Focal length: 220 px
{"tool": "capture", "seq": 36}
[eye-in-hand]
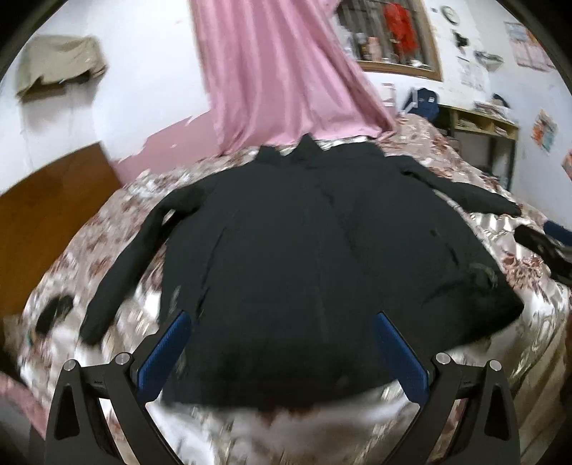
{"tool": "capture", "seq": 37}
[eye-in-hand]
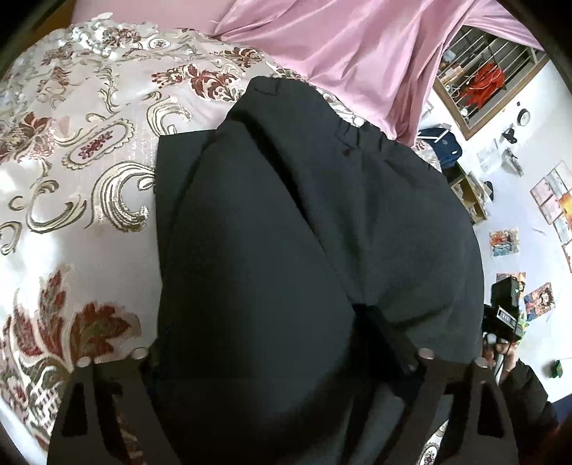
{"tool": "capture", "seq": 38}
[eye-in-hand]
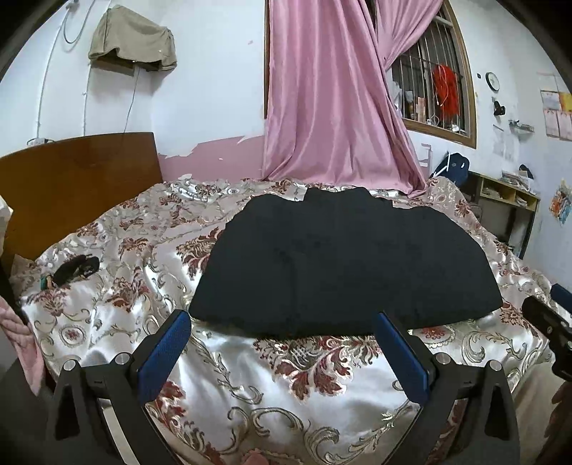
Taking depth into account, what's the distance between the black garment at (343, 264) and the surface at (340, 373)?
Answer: 6 in
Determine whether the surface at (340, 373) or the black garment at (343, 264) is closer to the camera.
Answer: the surface at (340, 373)
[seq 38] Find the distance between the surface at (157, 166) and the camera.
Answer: 57 in
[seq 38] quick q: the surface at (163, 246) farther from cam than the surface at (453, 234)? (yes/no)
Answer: yes
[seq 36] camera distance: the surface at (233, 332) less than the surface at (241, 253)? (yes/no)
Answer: yes
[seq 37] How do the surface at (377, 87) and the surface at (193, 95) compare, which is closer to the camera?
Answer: the surface at (193, 95)
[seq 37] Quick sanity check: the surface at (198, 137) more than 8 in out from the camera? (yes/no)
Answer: no
